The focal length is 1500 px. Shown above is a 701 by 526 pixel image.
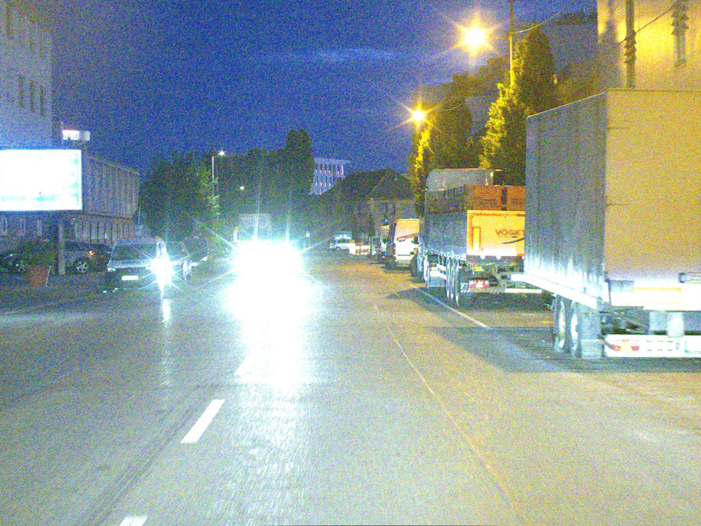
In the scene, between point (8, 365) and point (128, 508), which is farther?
point (8, 365)

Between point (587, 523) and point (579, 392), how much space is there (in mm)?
6994

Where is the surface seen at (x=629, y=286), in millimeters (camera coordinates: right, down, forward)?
(3207, 261, 17211)

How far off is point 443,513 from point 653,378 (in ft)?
28.8

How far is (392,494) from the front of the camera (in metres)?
8.87

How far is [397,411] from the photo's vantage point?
521 inches

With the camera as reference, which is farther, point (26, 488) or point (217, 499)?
point (26, 488)

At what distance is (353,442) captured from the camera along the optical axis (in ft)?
36.4

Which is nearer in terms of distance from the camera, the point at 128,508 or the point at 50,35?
the point at 128,508

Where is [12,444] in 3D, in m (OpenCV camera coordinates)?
(-2.56, 1.36, 11.41)

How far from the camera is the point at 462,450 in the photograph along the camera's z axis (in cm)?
1069

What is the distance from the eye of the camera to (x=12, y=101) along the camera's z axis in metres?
67.7

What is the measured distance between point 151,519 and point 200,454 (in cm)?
234

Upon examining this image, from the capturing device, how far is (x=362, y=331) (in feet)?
82.3

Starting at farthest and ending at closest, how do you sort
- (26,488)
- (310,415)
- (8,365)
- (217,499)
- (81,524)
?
(8,365), (310,415), (26,488), (217,499), (81,524)

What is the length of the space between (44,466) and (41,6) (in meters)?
67.1

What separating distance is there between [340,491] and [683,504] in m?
2.01

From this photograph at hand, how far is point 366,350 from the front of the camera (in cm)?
2091

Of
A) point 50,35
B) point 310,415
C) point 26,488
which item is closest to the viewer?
point 26,488

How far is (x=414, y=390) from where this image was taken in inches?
592

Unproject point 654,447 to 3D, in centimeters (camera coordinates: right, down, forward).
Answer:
(224, 135, 1103)

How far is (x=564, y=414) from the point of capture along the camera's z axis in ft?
42.7

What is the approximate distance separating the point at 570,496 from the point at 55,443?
4.34m
